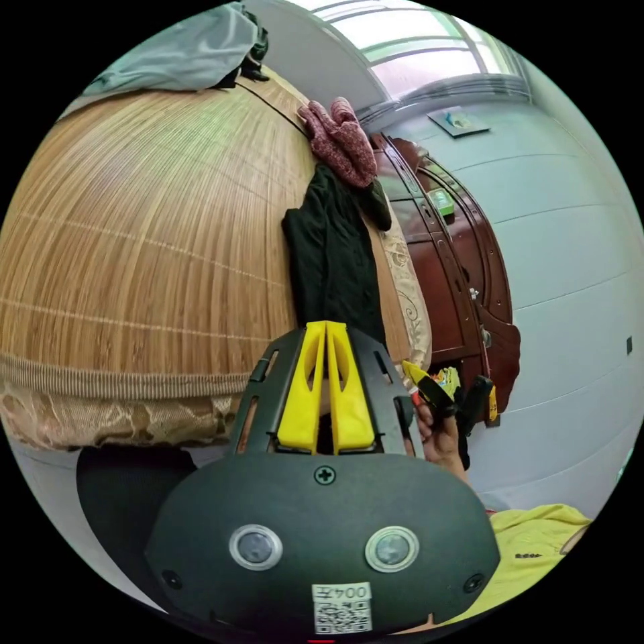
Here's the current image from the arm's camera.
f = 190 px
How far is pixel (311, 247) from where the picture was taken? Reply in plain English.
Approximately 30.3 cm.
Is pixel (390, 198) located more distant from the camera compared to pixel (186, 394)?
yes
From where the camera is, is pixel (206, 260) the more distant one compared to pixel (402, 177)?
no
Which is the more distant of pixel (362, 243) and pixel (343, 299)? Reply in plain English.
Pixel (362, 243) sits farther back.
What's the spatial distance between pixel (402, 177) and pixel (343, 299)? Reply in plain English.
It's about 149.6 cm.
